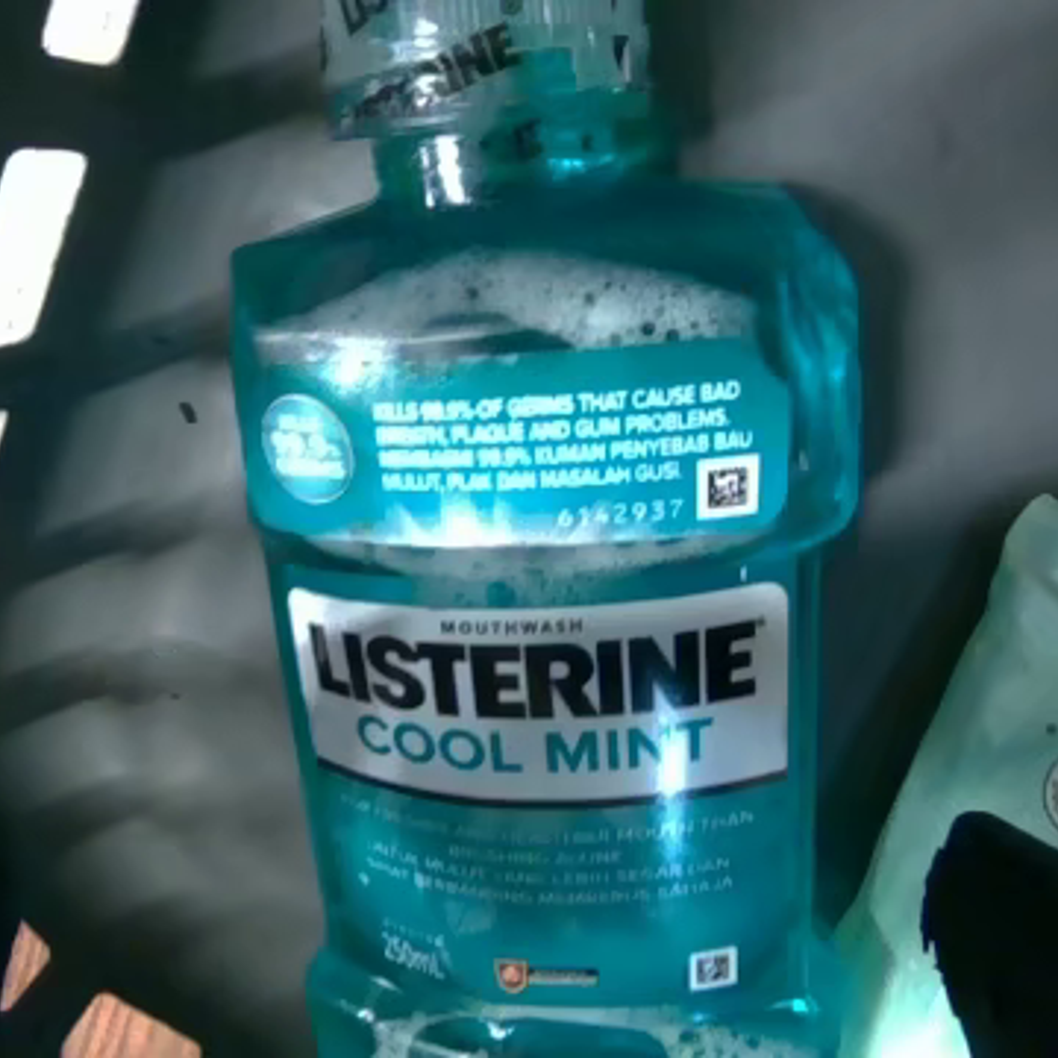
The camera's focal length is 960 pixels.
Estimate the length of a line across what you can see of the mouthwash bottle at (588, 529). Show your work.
Real size ~ 6.2 cm
Edge pixels: (263, 529), (839, 529)
Apparent size = 839 - 263 = 576 px
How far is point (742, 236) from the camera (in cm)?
8.9
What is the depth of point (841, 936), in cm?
13.6
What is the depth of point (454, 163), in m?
0.088
